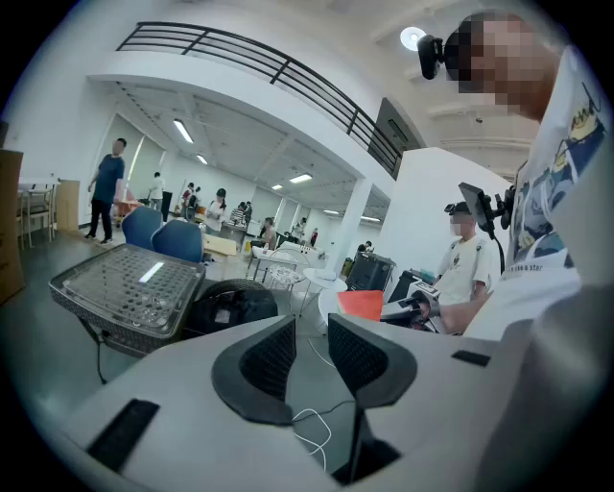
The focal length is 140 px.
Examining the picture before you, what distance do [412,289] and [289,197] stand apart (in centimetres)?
580.9

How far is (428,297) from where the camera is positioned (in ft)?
0.825

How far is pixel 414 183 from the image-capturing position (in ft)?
8.327

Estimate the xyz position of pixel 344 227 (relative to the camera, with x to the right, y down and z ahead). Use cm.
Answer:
(68.5, -33.5, 266.0)

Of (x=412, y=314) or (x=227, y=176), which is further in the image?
(x=227, y=176)

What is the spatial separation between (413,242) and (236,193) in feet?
19.393

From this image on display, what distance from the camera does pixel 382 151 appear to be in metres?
2.880

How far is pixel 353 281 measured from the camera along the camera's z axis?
8.237 feet

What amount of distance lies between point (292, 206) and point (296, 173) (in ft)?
5.572

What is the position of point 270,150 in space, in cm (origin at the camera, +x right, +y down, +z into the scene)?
(-90.7, -224.7, 302.5)

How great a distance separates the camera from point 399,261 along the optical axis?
8.406 feet

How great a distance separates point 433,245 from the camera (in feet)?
6.979

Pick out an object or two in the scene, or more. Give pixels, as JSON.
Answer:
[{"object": "watermelon", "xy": [364, 305]}]

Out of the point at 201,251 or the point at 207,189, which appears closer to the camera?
the point at 201,251

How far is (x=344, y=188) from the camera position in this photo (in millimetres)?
4081

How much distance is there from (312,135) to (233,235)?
3.527m

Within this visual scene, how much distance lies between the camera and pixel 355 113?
2188mm

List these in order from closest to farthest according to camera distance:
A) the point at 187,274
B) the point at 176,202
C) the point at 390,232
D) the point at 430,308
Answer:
the point at 430,308 < the point at 187,274 < the point at 390,232 < the point at 176,202
